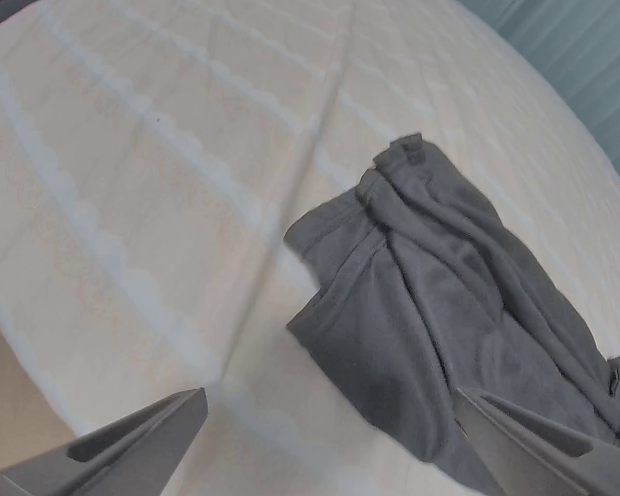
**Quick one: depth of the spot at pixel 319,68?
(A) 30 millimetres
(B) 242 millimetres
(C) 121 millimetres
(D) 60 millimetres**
(B) 242 millimetres

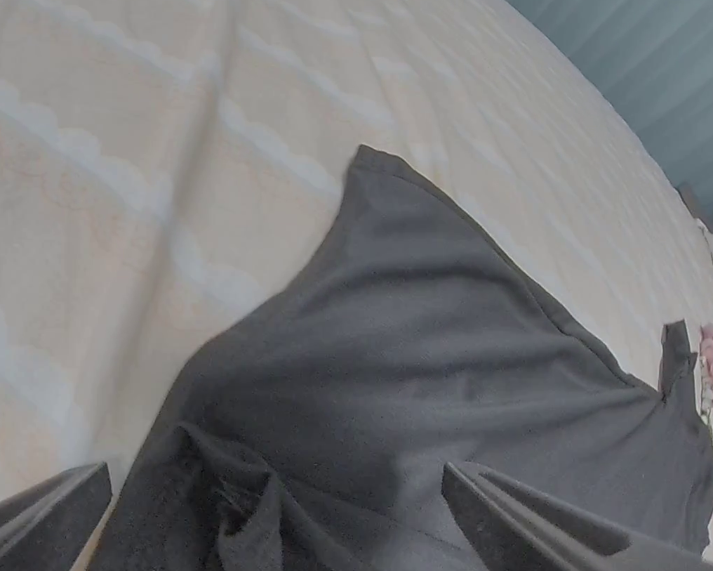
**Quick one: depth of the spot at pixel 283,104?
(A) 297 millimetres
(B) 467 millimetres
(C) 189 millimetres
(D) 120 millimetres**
(C) 189 millimetres

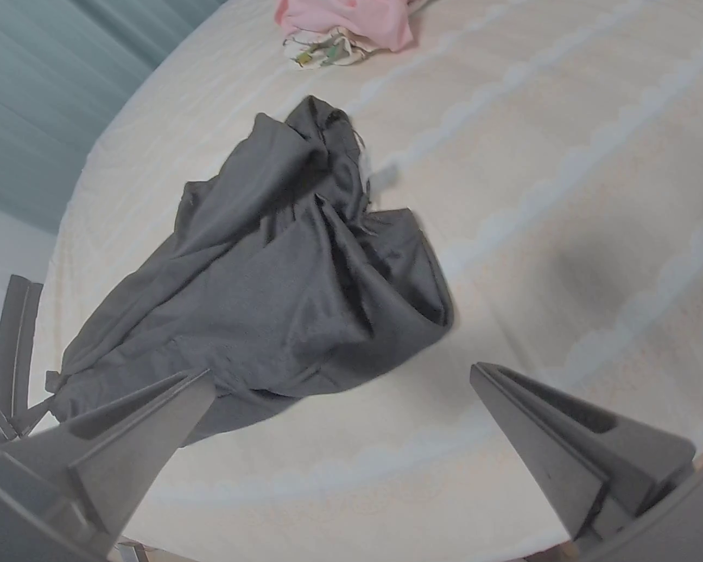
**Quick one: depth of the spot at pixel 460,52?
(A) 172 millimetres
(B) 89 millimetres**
(A) 172 millimetres

